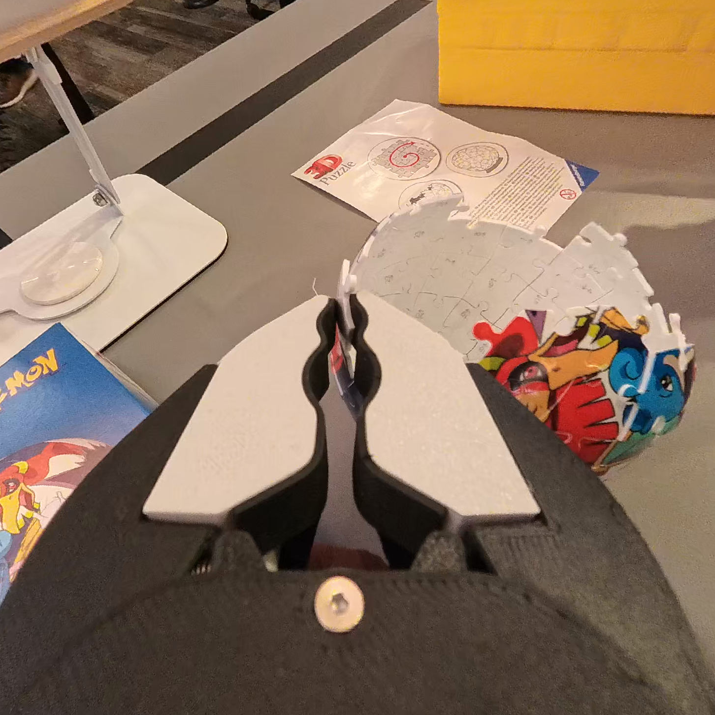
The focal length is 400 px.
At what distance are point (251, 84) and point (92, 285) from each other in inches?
12.23

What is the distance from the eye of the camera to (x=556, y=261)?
177mm

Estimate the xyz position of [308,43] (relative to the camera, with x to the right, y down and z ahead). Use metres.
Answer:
(-0.065, -0.401, 0.472)

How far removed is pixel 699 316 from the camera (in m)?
0.248

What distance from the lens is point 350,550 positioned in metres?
0.202

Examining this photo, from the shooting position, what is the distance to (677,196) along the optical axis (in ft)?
0.973

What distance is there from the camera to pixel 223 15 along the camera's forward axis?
2261mm

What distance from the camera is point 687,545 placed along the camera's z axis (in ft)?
0.635

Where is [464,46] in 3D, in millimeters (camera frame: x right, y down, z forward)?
(88, -264, 320)

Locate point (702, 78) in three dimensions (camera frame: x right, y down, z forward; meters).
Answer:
(0.270, -0.222, 0.309)

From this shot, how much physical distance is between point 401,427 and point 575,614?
37 mm

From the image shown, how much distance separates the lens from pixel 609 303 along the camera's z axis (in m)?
0.166

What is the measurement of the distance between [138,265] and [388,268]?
0.234m

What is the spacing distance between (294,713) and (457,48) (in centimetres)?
42.0

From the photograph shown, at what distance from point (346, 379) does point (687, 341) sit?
0.224m

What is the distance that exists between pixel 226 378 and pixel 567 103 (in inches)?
16.13

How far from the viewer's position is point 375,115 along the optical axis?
38.0 centimetres

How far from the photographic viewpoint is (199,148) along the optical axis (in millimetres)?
381
